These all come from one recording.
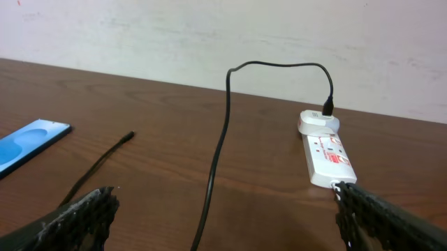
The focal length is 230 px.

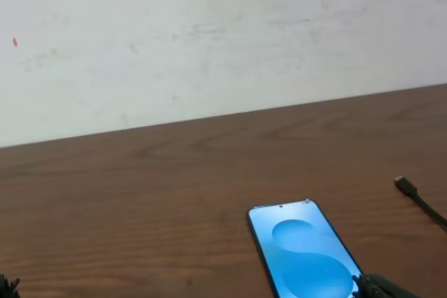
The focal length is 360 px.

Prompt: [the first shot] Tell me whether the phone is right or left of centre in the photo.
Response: left

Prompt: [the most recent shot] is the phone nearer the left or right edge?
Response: right

